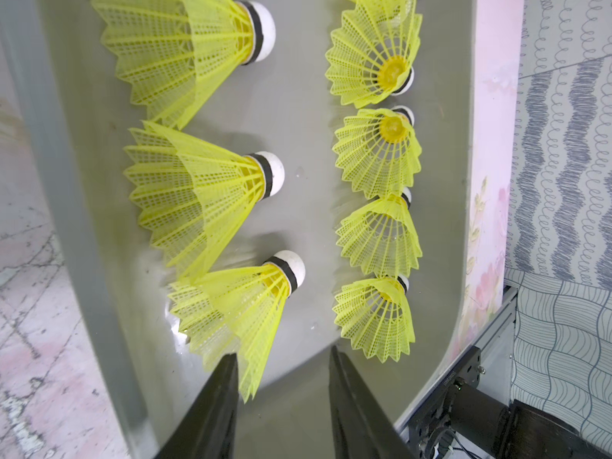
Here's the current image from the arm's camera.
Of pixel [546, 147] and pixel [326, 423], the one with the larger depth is pixel [546, 147].
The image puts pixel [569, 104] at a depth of 471 millimeters.
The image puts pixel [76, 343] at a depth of 119 millimeters.
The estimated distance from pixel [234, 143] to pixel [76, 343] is 126 millimeters.
